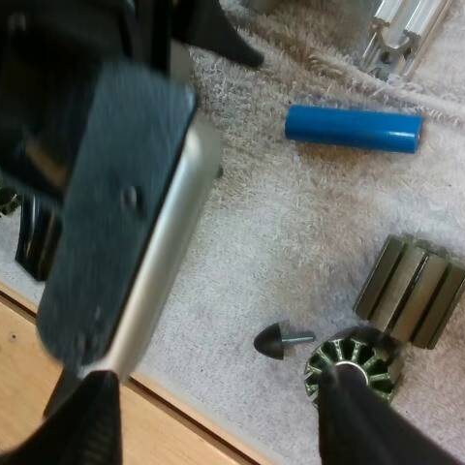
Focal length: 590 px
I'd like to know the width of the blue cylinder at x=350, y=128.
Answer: 1.8 centimetres
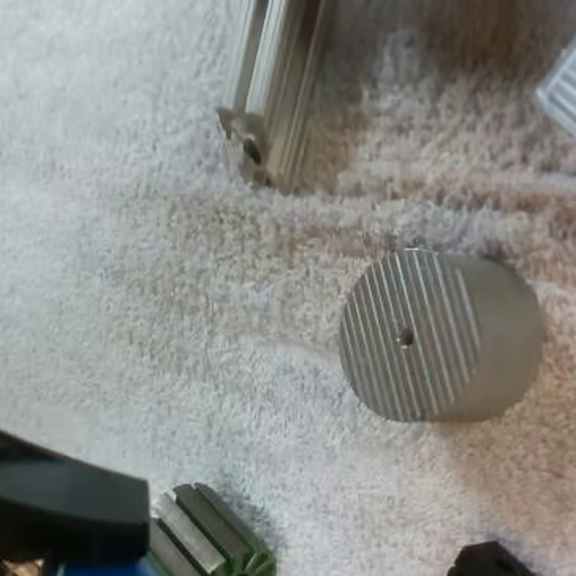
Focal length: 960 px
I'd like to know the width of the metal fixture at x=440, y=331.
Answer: 5.6 centimetres
